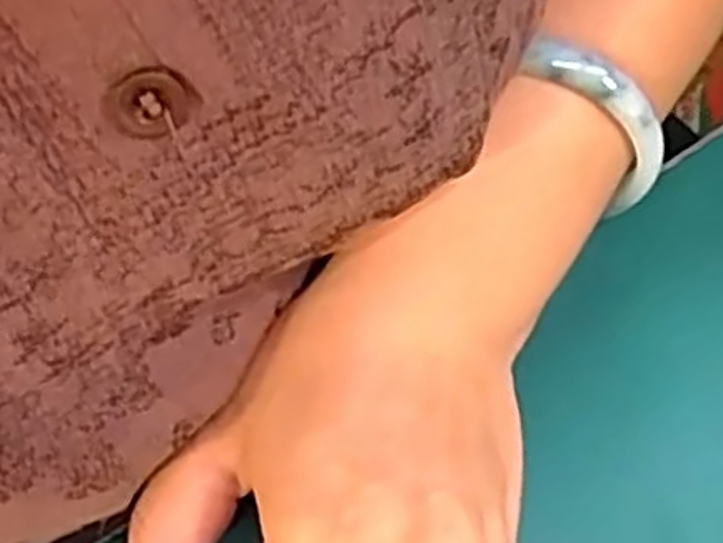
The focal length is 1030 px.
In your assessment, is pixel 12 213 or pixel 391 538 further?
pixel 391 538

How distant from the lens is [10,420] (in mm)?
197

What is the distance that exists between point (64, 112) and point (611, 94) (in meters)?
0.143

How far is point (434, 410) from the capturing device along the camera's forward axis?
9.46 inches

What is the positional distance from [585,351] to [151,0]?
17.7cm

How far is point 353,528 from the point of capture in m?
0.221

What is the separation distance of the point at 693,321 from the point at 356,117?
155 millimetres

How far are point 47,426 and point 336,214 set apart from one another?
0.240 ft

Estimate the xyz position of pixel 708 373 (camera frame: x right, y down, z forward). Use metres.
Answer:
(0.100, 0.030, 0.302)

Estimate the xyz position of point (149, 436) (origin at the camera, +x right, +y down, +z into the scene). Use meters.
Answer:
(-0.046, 0.036, 0.220)

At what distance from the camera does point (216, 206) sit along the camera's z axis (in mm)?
195

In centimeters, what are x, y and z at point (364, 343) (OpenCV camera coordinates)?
(0.1, 1.7, 23.9)

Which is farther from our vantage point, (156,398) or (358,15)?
(156,398)

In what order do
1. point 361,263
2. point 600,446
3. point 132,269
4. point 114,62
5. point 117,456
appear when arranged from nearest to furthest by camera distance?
point 114,62
point 132,269
point 117,456
point 361,263
point 600,446

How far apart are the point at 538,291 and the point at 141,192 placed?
121 millimetres

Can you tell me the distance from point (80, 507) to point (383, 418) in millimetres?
69

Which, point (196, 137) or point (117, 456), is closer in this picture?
point (196, 137)

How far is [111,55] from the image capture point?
0.170 m

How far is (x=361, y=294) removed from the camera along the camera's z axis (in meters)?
0.244

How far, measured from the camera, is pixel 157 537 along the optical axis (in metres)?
0.248

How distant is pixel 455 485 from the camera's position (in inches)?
9.23

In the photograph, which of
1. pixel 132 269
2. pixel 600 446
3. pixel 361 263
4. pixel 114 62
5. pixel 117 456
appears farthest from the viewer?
pixel 600 446

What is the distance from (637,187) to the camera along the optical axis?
10.94 inches
